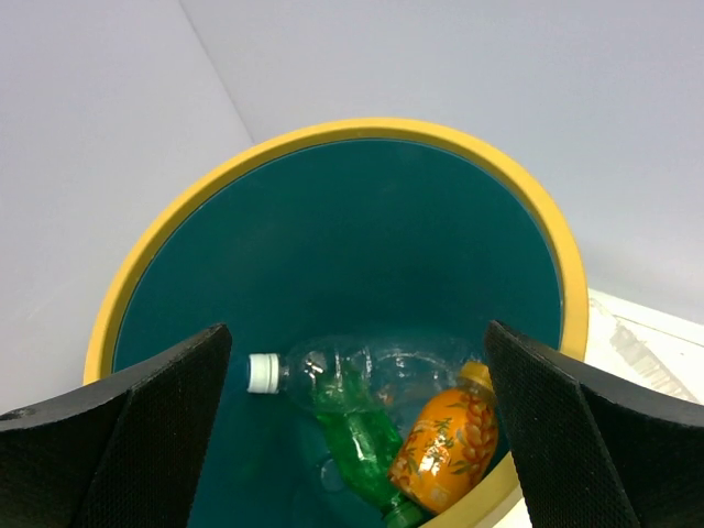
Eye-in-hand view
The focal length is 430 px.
fingertips to the green bottle at [359, 446], forward component along the tool axis only?
A: 21mm
B: 35mm
B
